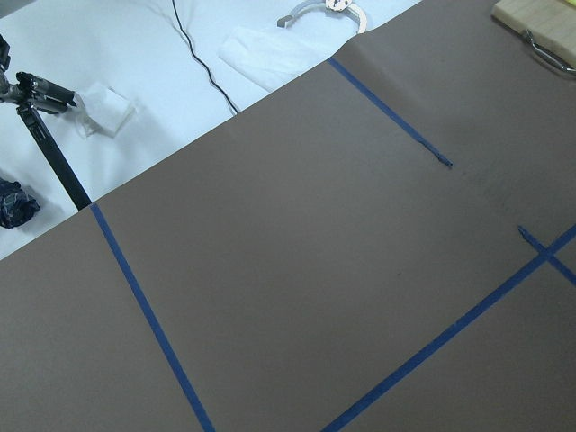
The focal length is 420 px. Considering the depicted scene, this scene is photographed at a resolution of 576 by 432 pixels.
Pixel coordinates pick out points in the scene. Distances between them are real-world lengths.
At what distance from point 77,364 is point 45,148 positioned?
1.182 feet

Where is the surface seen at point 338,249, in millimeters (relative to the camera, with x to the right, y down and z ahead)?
(59, 37, 495)

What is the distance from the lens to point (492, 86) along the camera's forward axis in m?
0.575

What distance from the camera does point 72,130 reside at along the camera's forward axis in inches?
31.05

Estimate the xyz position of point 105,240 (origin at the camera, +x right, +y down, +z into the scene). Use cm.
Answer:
(-23.4, 2.9, 53.7)

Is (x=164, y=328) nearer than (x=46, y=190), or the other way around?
(x=164, y=328)

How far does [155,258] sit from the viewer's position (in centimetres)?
51.7

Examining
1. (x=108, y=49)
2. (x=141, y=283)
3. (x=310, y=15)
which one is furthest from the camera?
(x=108, y=49)

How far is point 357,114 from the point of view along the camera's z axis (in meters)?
0.580

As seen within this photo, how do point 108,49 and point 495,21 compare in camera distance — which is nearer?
point 495,21

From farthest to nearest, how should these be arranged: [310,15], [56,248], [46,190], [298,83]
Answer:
1. [310,15]
2. [46,190]
3. [298,83]
4. [56,248]

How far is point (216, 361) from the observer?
45.4 centimetres

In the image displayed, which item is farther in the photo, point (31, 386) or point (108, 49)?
point (108, 49)

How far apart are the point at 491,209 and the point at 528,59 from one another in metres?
0.254

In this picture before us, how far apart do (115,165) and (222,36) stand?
1.071ft

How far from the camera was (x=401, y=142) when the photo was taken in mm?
552

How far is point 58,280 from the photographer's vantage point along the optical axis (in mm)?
519

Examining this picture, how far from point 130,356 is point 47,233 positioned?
213 mm

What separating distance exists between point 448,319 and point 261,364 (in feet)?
0.673

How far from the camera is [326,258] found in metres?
0.492

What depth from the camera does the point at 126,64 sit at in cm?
83.3

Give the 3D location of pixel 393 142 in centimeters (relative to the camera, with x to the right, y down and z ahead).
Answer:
(13.9, -10.0, 55.3)

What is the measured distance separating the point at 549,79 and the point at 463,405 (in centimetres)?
44.7
